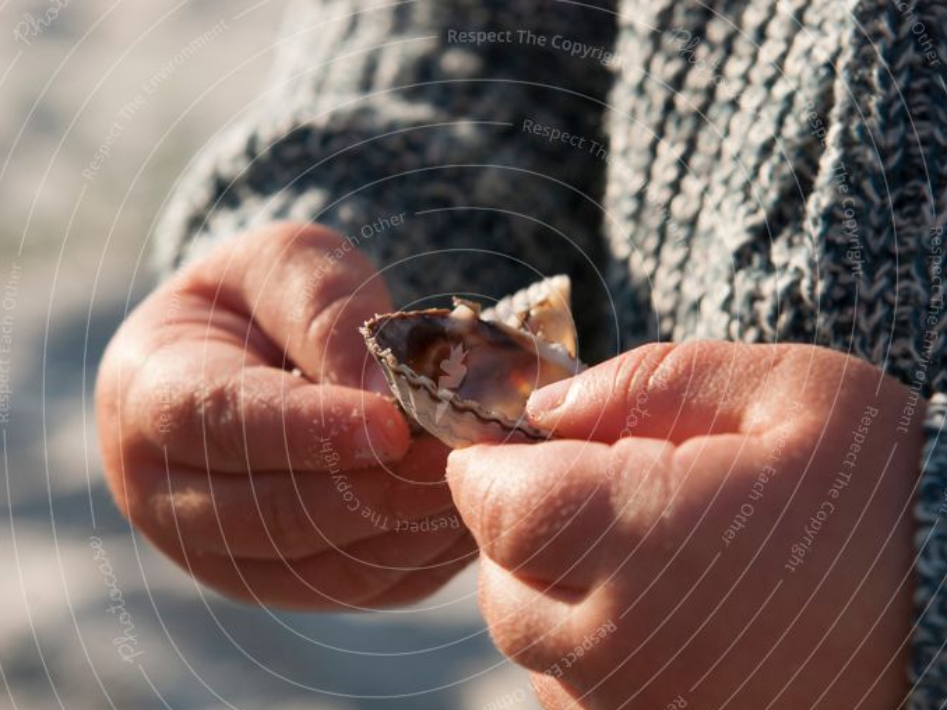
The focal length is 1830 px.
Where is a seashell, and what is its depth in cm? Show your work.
Location: (478, 362)
Endpoints: (388, 382), (576, 337)
Apparent size = sqrt((576 - 388)^2 + (382 - 337)^2) = 193 px
True size: about 3.0 cm
Distance from the camera = focal length * true size / apparent size = 1830 * 3.0 / 193 = 28.4 cm
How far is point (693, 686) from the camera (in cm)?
24.3
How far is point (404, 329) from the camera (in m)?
0.276
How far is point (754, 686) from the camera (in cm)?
24.3
